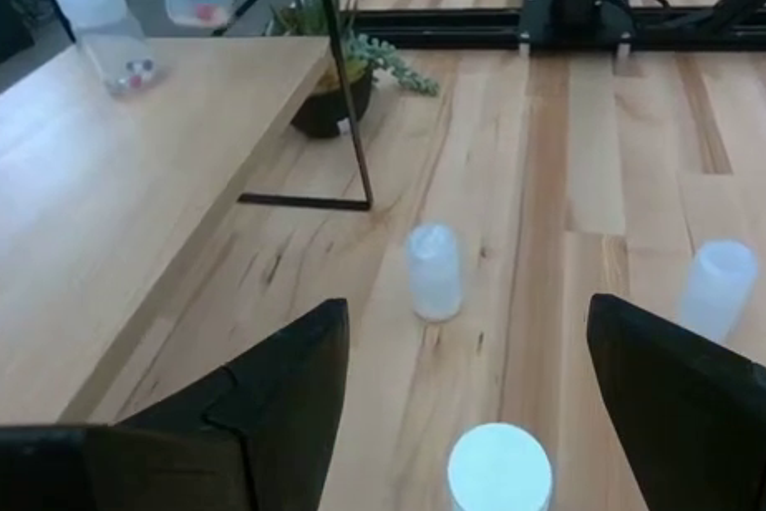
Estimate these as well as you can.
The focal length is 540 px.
**Would the chunky white bottle at pixel (433, 253) need a longer hook than the round cap at pixel (499, 473) to pull it in to the camera?**
yes

**Moving the round cap at pixel (499, 473) and the chunky white bottle at pixel (433, 253) only sideways so that one eclipses the other as seen from the camera, which gets eclipsed, the round cap at pixel (499, 473) or the chunky white bottle at pixel (433, 253)?**
the chunky white bottle

**Were the photo printed and hung upside down on a wall, which of the chunky white bottle at pixel (433, 253) or the round cap at pixel (499, 473) would be seen nearer the ceiling?**
the round cap

